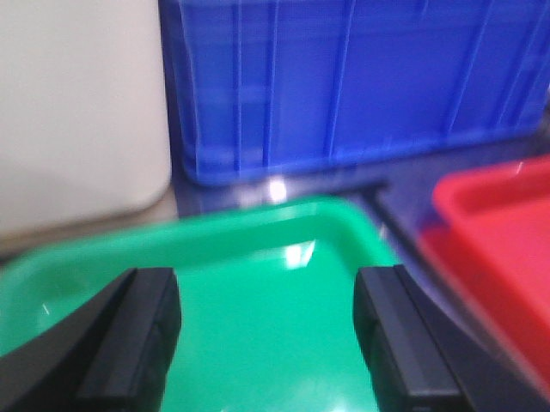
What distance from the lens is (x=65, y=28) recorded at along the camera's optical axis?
261 millimetres

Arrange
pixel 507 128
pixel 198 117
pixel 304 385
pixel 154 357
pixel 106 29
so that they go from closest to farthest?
pixel 154 357 → pixel 304 385 → pixel 106 29 → pixel 198 117 → pixel 507 128

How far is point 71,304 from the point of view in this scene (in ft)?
0.97

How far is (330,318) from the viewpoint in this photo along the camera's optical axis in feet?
0.95

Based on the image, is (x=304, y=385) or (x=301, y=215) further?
(x=301, y=215)

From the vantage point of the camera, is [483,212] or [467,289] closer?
[467,289]

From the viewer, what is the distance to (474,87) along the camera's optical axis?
1.438 ft

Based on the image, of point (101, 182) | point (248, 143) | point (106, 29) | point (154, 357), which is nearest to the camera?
point (154, 357)

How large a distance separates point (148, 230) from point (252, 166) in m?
0.13

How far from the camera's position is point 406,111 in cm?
42.8

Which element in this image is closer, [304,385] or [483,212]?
[304,385]

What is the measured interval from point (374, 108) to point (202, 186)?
0.602 ft

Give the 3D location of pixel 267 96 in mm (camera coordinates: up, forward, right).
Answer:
(80, 369, 3)

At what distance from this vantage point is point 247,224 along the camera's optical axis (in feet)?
1.05

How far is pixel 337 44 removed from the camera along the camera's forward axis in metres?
0.36

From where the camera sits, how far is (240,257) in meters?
0.33

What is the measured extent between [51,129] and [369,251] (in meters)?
0.24

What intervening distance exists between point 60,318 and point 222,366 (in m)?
0.12

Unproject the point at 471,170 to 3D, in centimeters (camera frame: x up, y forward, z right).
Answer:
(1.8, 43.8, 21.3)

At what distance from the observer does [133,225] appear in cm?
35.9

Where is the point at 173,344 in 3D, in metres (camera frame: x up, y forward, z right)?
(-0.040, 0.109, -0.023)

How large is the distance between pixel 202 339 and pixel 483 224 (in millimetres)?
255

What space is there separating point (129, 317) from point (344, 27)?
12.59 inches
